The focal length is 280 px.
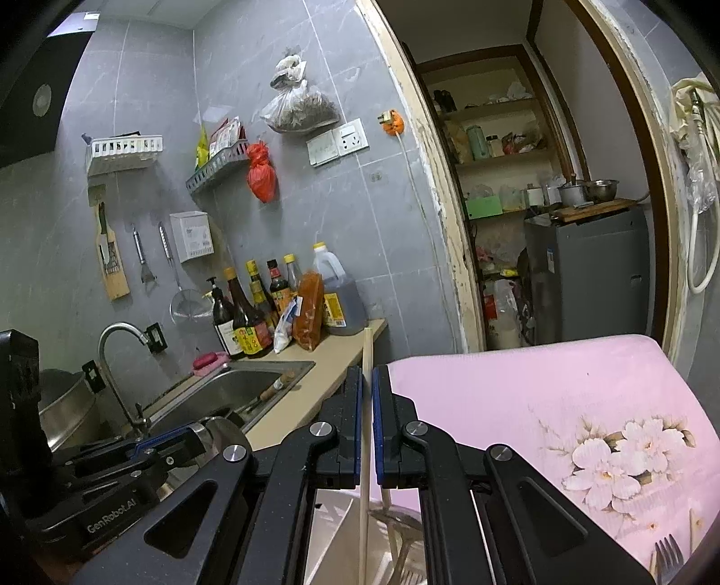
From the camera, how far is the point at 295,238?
80.0 centimetres

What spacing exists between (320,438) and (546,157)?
2.15 m

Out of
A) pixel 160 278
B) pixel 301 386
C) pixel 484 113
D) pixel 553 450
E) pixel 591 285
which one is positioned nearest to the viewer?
pixel 553 450

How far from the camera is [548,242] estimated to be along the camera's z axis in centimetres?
90.3

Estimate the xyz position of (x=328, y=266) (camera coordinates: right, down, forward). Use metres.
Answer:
(-0.086, -0.094, 0.704)

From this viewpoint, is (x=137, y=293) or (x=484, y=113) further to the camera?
(x=484, y=113)

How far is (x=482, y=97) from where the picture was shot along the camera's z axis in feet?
4.66

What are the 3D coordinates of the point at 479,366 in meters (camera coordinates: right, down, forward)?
(0.179, 0.095, 0.385)

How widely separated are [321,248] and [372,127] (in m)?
0.35

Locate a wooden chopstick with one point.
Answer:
(367, 356)

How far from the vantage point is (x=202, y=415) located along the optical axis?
62.0 cm

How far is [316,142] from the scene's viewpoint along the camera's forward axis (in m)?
0.66

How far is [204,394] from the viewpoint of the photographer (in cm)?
65.1

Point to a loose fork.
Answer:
(666,556)

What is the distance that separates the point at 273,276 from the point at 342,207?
0.30m

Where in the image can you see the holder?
[335, 518]

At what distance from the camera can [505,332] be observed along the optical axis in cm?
147.8

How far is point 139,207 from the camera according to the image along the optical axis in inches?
24.02

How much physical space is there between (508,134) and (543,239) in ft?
3.47

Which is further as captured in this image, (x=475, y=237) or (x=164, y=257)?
(x=475, y=237)
